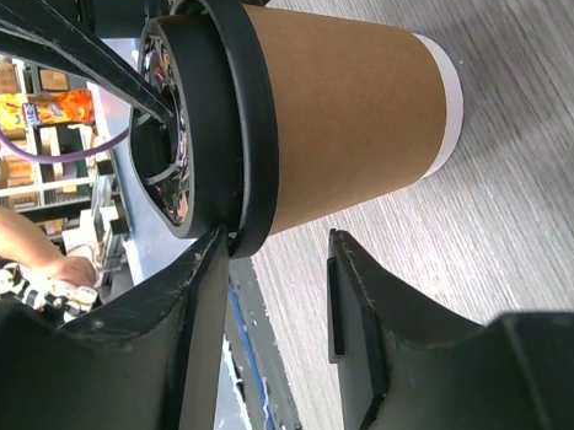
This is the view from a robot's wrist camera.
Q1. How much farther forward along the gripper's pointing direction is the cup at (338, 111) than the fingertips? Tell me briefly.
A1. The cup: 0.024 m.

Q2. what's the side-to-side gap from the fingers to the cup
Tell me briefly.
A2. Approximately 0.017 m right.

